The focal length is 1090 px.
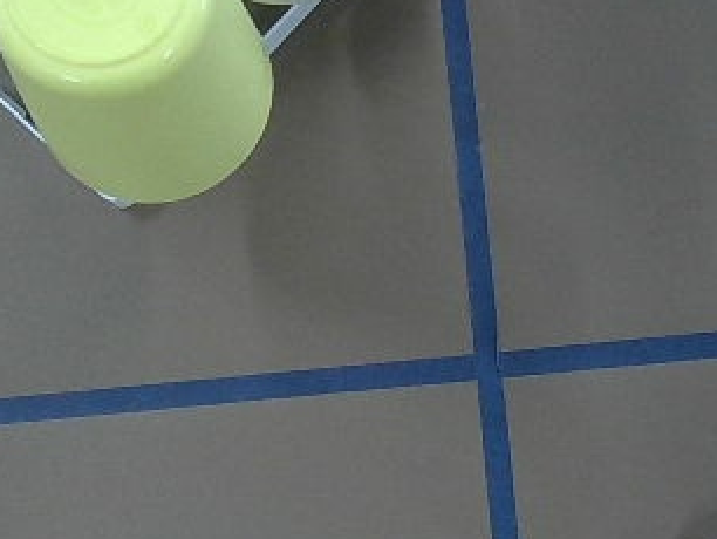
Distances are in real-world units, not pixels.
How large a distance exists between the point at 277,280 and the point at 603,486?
145 mm

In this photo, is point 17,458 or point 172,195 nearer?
point 172,195

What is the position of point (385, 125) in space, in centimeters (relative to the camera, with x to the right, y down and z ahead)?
(1.1, -5.6, 42.4)

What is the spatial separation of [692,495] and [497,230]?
0.122 metres

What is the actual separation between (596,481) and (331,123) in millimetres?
169

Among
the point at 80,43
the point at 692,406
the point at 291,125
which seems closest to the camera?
the point at 80,43

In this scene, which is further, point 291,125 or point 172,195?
point 291,125

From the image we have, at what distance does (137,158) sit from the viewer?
31.0cm

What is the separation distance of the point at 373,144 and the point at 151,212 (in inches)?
3.54

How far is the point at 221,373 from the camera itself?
1.359 ft

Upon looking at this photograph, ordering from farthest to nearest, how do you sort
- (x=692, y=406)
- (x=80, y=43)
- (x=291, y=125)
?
(x=291, y=125) > (x=692, y=406) > (x=80, y=43)

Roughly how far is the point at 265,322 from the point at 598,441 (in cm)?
13.3

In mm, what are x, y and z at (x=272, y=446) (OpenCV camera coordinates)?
(-32, 66, 408)

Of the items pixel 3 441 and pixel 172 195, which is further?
pixel 3 441

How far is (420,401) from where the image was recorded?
0.406m

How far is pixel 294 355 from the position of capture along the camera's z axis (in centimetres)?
41.3

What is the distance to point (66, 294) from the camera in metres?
0.424

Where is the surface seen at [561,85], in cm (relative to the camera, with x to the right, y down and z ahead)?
(7.8, -7.1, 42.1)

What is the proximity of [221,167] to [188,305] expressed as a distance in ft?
0.322

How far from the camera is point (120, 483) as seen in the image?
411mm

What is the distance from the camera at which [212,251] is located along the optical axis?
42.2 centimetres

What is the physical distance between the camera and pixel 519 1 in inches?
16.81

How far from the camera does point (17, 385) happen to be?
42.0 cm
